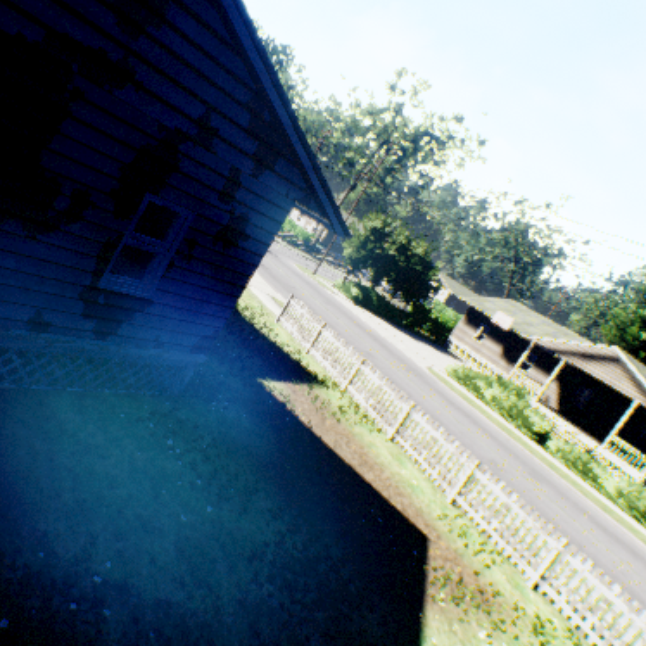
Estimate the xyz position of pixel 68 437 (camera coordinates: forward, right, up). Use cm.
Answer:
(758, -362, -162)

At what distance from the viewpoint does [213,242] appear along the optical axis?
9.13 meters

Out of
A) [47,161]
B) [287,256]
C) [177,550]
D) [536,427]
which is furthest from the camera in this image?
[287,256]

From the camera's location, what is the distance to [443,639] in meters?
8.74

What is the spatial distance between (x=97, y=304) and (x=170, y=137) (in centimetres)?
272

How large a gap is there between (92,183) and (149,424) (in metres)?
4.23

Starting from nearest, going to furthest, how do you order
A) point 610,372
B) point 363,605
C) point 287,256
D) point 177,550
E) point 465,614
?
point 177,550 < point 363,605 < point 465,614 < point 610,372 < point 287,256

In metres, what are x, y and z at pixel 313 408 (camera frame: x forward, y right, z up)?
(14.94, -0.32, -2.26)

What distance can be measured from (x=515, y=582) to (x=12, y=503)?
1032 centimetres

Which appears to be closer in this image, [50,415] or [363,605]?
[50,415]

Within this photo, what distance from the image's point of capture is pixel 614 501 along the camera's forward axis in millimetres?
26835

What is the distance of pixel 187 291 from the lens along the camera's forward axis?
931 centimetres

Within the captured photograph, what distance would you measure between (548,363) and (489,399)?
1492 cm

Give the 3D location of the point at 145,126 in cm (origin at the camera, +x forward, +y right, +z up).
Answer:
(702, -237, 261)

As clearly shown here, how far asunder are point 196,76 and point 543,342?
123 feet

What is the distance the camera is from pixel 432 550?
1136 cm

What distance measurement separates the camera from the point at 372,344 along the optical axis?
29976 millimetres

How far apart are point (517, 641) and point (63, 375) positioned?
29.2ft

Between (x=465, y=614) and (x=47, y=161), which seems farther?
(x=465, y=614)

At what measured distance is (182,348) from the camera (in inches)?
395

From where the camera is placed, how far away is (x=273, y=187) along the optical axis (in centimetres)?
949

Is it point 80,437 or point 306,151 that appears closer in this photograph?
point 80,437

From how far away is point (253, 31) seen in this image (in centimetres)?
674
